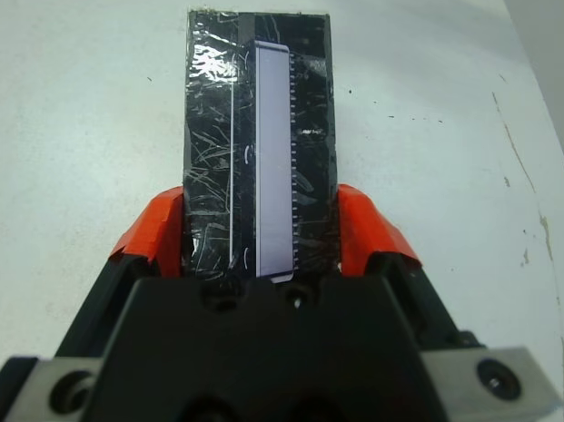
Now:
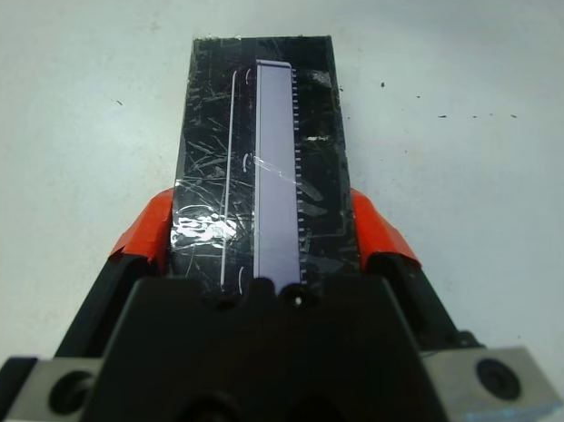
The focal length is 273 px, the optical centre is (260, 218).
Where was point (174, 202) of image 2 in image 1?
moved
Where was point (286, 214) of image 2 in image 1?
moved
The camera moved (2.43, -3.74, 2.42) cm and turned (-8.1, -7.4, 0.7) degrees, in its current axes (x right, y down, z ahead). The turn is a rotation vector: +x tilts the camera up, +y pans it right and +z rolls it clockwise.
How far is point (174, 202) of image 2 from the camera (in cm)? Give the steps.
Same point in image 1: it moved, so can't triangulate
Estimated depth ≈ 10.1 cm
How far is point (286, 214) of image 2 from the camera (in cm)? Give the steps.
Same point in image 1: it moved, so can't triangulate
Estimated depth ≈ 10.0 cm
